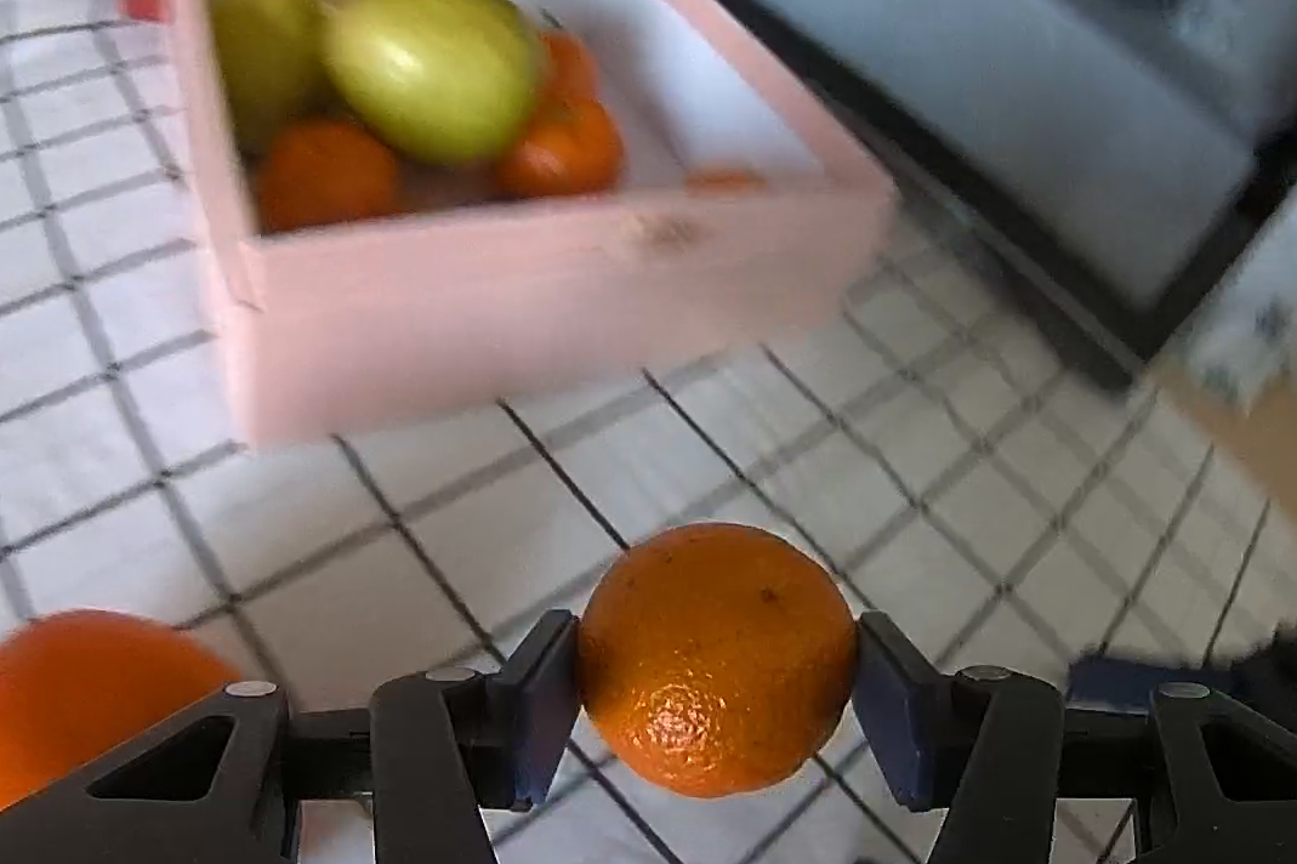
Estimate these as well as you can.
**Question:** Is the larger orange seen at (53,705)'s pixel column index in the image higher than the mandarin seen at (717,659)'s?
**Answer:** No.

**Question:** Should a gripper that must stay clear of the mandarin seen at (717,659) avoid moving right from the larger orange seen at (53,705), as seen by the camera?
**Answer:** Yes.

